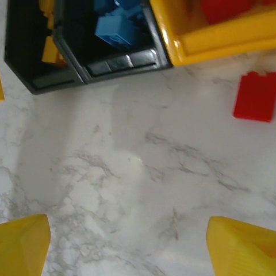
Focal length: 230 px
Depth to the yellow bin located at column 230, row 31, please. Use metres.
0.192 m
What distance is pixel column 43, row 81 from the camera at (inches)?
13.0 in
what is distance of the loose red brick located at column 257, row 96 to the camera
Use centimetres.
20.1 cm
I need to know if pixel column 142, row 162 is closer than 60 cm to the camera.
yes
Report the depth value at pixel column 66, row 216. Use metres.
0.342 m
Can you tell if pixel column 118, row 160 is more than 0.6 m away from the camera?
no
